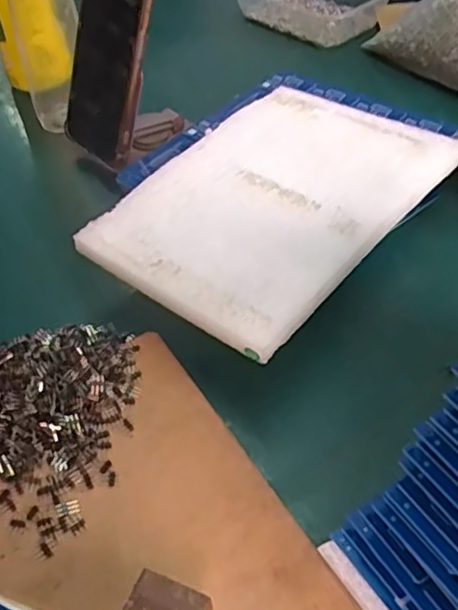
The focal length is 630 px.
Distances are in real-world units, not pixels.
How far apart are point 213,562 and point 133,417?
0.306 ft

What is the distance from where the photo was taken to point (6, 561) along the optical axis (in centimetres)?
29.4

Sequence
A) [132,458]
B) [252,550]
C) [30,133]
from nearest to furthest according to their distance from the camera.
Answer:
[252,550] < [132,458] < [30,133]

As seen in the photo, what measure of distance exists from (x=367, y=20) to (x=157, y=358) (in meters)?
0.46

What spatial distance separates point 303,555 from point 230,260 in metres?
0.16

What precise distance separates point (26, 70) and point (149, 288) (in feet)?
1.17

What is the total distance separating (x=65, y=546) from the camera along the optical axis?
0.977 ft

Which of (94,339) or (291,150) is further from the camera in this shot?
(291,150)

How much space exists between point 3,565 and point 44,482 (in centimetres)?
4.4

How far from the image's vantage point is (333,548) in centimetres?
28.6

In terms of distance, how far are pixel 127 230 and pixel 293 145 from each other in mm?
132

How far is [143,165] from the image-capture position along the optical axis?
455 mm

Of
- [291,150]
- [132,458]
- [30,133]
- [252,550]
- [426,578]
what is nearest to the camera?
[426,578]

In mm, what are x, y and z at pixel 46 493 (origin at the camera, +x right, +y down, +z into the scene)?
(-93, 96, 316)

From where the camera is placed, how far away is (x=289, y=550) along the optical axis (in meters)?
0.29

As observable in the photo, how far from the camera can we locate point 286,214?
0.38 m

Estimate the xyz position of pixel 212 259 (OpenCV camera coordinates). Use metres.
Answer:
(-0.010, -0.026, 0.366)

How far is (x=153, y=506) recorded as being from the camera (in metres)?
0.31

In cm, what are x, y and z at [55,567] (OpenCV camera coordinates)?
(-8.2, 12.4, 29.1)

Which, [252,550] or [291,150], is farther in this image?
[291,150]

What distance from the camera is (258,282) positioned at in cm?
35.2

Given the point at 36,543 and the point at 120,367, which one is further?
the point at 120,367

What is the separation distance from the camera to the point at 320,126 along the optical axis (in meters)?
0.45
